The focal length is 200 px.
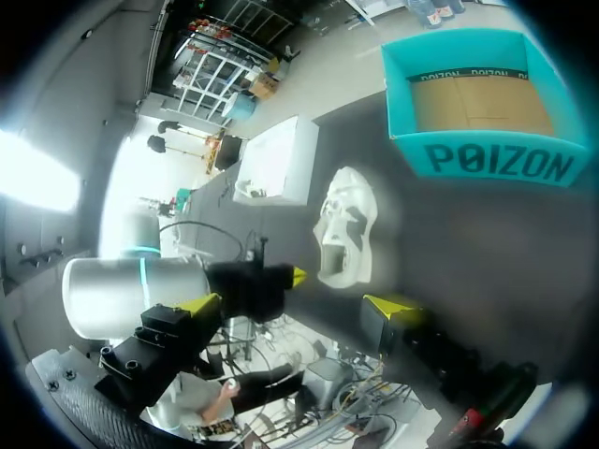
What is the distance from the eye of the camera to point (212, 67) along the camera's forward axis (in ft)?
9.754

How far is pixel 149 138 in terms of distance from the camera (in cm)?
325.8

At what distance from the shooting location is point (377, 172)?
1.447 feet

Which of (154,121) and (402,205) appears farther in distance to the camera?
(154,121)

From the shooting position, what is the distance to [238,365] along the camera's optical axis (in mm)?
2227

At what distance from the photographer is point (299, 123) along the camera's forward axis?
22.23 inches

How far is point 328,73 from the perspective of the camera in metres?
1.817

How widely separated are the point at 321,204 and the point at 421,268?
33.5cm

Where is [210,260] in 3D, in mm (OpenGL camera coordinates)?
(-589, -247, -1299)

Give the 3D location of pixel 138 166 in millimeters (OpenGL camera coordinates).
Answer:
(-3500, 1331, -3331)

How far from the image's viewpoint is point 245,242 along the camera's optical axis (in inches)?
35.45

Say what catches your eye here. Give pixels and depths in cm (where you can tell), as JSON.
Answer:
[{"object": "teal shoebox", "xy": [482, 154]}, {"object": "shoe", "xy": [345, 225], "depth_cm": 40.4}]

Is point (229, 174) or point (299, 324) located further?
point (299, 324)

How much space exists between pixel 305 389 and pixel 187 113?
216.18 inches

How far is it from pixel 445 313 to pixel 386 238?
21.2 centimetres

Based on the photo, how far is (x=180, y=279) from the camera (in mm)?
193

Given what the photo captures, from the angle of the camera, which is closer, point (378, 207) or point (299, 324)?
point (378, 207)

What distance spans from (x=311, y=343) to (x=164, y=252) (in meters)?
3.777
